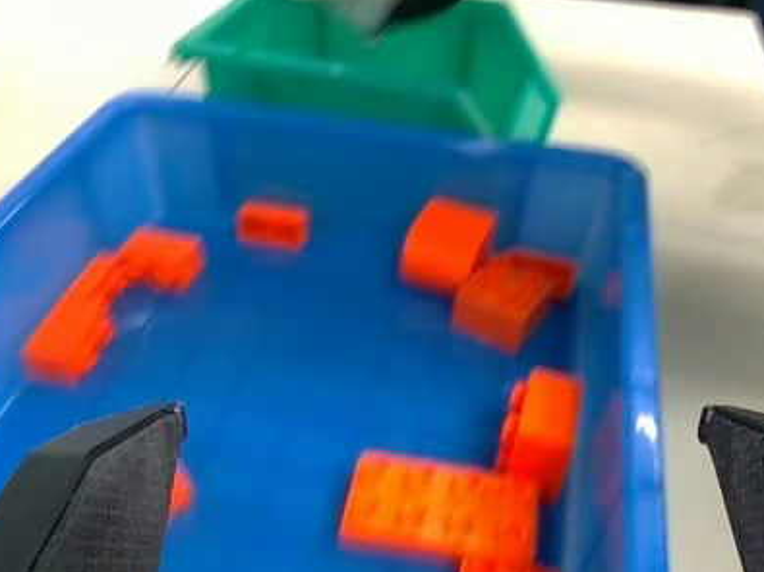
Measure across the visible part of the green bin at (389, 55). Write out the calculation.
True size ≈ 17.6 cm
Endpoints: (190, 31), (547, 75)
Size in pixels = √((547 - 190)² + (75 - 31)²) = 360 px
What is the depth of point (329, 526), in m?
0.25
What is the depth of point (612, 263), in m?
0.28
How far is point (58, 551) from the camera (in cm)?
6.5
